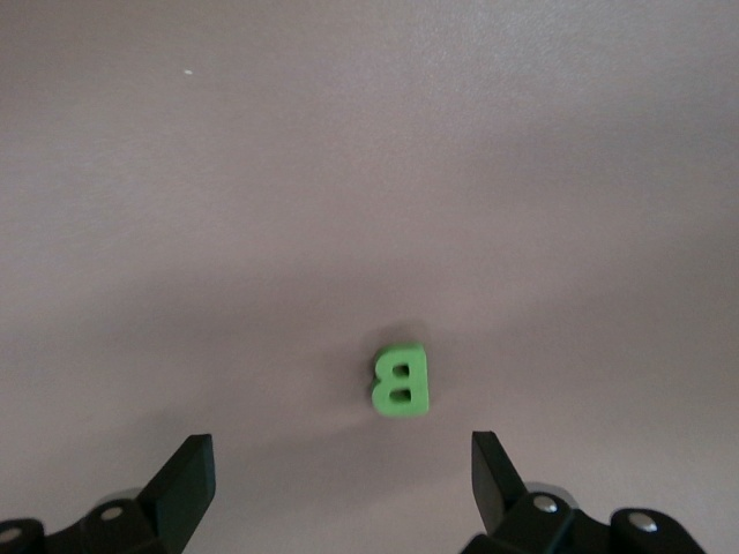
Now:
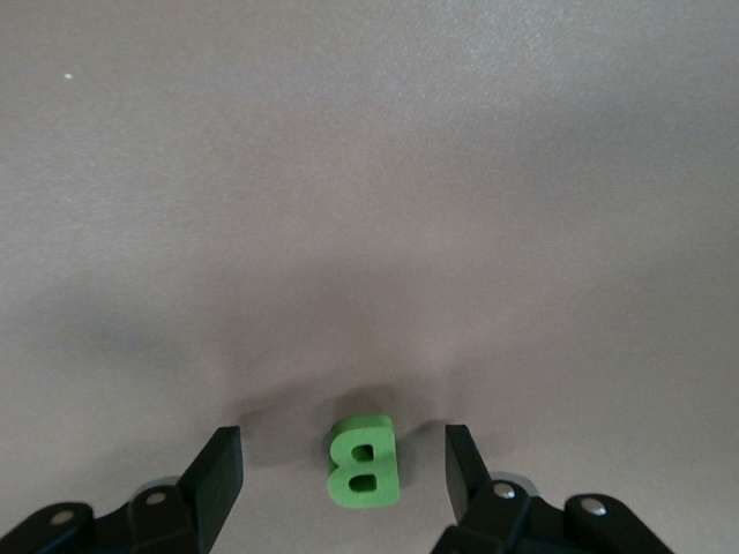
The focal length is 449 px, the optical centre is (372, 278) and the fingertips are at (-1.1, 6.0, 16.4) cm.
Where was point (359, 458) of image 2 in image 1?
[398, 375]
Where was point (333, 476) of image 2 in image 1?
[376, 389]
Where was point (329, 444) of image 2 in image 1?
[375, 362]
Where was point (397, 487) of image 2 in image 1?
[427, 401]
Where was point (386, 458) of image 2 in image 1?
[419, 376]
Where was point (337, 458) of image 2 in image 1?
[381, 374]
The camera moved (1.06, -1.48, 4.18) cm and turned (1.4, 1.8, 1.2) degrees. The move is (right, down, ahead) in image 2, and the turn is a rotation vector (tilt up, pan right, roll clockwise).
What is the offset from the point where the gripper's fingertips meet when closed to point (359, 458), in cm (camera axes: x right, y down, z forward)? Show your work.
Same point in image 1: (398, 375)
Lens distortion: small
Without the rotation = (398, 375) rotated by (-1.4, -1.8, -1.2) degrees = (386, 386)
Disparity in y = 386 - 458 = -72 px
Pixels from centre = 386 - 278 = 108 px
Depth = (focal length * move down - pixels from centre * move ahead) / disparity = (449 * (-1.48) - 108 * 4.18) / (-72) = (-664.52 - 451.44) / (-72) = -1115.96 / (-72) = 15.5 cm
Right of the camera = (x - centre x) * depth / focal length = (359 - 372) * 15.5 / 449 = -0.4 cm
Down from the camera = (y - centre y) * depth / focal length = (458 - 278) * 15.5 / 449 = 6.2 cm
From the fingertips = (right, down, depth) - fingertips = (-0.4, 6.2, 15.5) - (-1.1, 6.0, 16.4) = (0.7, 0.2, -0.9) cm
Would the fingertips close on that exact spot? yes
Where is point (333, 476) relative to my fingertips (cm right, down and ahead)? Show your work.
Same point in image 1: (376, 389)
Lens distortion: small
Without the rotation = (376, 389) rotated by (-1.4, -1.8, -1.2) degrees = (364, 401)
Disparity in y = 401 - 476 = -75 px
Pixels from centre = 401 - 278 = 123 px
Depth = (focal length * move down - pixels from centre * move ahead) / disparity = (449 * (-1.48) - 123 * 4.18) / (-75) = (-664.52 - 514.14) / (-75) = -1178.66 / (-75) = 15.7 cm
Right of the camera = (x - centre x) * depth / focal length = (333 - 372) * 15.7 / 449 = -1.4 cm
Down from the camera = (y - centre y) * depth / focal length = (476 - 278) * 15.7 / 449 = 6.9 cm
From the fingertips = (right, down, depth) - fingertips = (-1.4, 6.9, 15.7) - (-1.1, 6.0, 16.4) = (-0.3, 0.9, -0.7) cm
Would the fingertips close on that exact spot? yes
